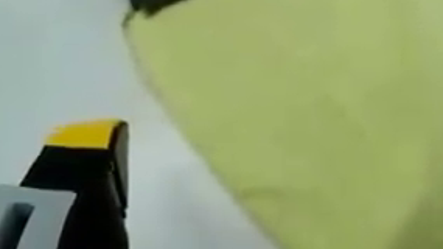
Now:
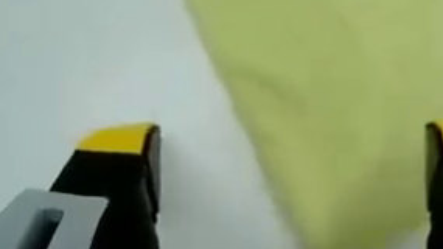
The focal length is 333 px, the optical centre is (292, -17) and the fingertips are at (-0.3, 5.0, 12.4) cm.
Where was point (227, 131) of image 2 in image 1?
[250, 241]
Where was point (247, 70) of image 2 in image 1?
[259, 189]
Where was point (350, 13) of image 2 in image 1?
[340, 96]
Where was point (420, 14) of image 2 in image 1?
[410, 74]
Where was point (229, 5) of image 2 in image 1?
[221, 123]
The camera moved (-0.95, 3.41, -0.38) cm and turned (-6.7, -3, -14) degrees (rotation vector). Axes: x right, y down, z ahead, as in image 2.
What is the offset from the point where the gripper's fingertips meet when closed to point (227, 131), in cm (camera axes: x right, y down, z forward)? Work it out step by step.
Match in image 1: (250, 241)
Lens distortion: too large to triangulate
Depth by eye ≈ 13.8 cm
Right of the camera ≈ -2.9 cm
Down from the camera ≈ 6.7 cm
From the fingertips = (right, down, depth) - fingertips = (-2.9, 6.7, 13.8) - (-0.3, 5.0, 12.4) = (-2.6, 1.7, 1.4) cm
Between the fingers? maybe
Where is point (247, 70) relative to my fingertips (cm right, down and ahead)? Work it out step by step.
Match in image 1: (259, 189)
Lens distortion: too large to triangulate
Depth by eye ≈ 15.6 cm
Right of the camera ≈ -2.2 cm
Down from the camera ≈ 4.2 cm
From the fingertips = (right, down, depth) - fingertips = (-2.2, 4.2, 15.6) - (-0.3, 5.0, 12.4) = (-1.9, -0.8, 3.2) cm
Between the fingers? no
